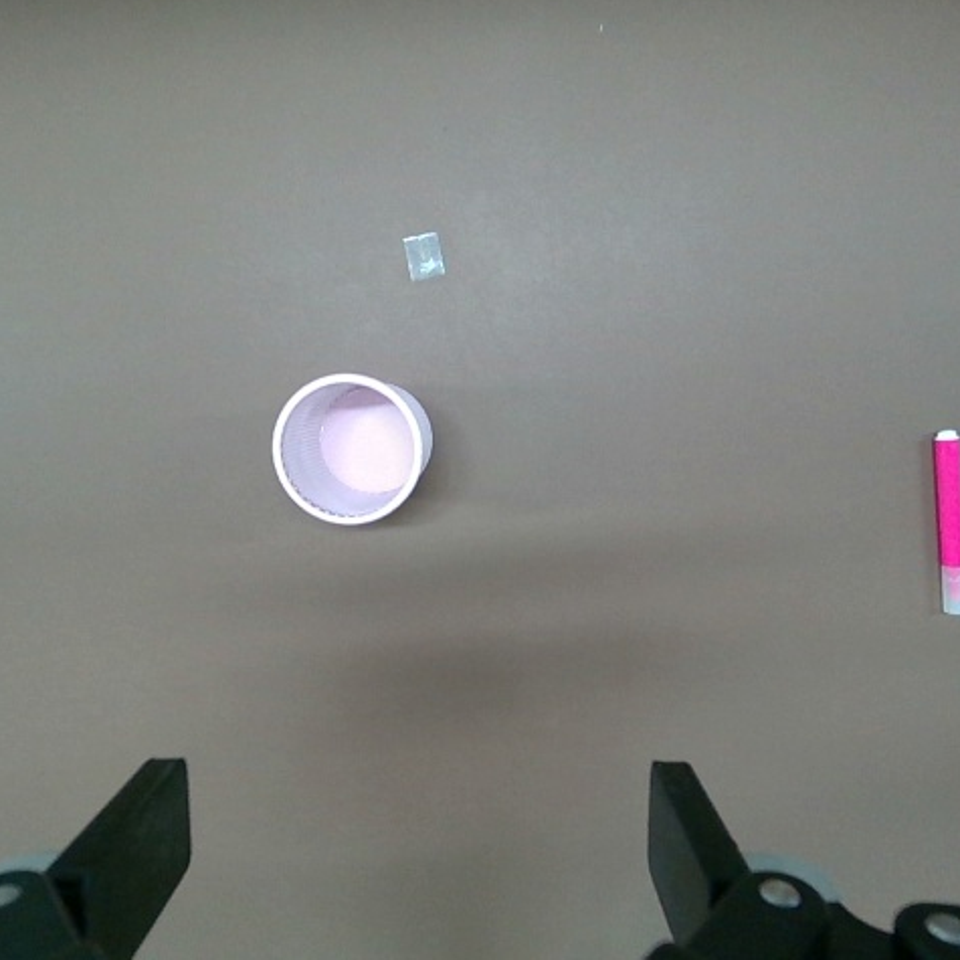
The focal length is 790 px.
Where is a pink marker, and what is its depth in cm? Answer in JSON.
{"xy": [946, 453], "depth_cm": 53.8}
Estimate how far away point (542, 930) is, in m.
0.61
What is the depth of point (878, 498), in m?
0.55
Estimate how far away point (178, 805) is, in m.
0.14
